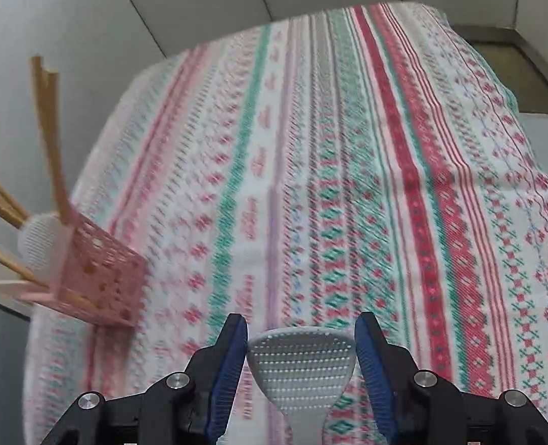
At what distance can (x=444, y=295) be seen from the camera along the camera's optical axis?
0.617ft

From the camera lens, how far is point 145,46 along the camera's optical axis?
2.792ft

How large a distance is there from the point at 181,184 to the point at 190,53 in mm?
342

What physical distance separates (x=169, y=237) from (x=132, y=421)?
0.243 metres

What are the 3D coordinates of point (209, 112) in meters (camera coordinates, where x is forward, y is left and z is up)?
(0.389, 0.087, 0.146)

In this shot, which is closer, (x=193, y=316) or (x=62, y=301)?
(x=62, y=301)

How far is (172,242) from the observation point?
0.288 metres

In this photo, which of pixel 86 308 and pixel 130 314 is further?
pixel 130 314

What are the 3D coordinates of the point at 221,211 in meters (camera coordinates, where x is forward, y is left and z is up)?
(0.285, 0.049, 0.010)

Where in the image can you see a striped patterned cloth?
[351, 190]

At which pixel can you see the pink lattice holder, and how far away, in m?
(98, 281), 0.220 m

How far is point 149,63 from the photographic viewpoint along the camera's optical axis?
34.78 inches

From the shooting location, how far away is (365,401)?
173 mm

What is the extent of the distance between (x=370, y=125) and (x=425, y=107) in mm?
63

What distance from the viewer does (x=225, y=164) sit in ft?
1.070

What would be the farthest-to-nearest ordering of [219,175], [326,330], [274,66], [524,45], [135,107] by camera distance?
[524,45], [135,107], [274,66], [219,175], [326,330]

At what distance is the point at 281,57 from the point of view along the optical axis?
408 mm

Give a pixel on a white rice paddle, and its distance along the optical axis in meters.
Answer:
(302, 374), 0.114 meters

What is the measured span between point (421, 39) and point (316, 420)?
450 mm

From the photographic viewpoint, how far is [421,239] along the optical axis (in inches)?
8.39

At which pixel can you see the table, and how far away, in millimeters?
(520, 257), 177 millimeters
